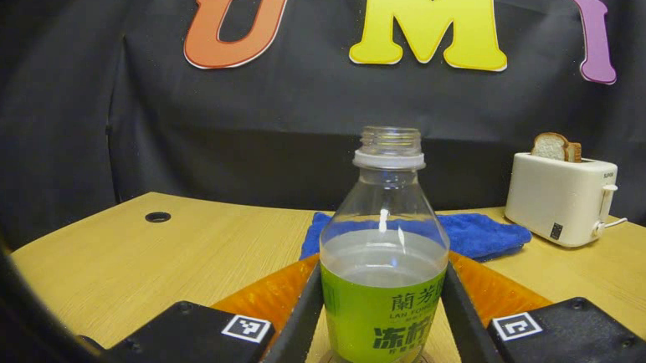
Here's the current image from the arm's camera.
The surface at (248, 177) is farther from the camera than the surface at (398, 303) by 44.1 cm.
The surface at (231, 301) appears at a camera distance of 10.0 cm.
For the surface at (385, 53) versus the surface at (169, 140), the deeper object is the surface at (169, 140).
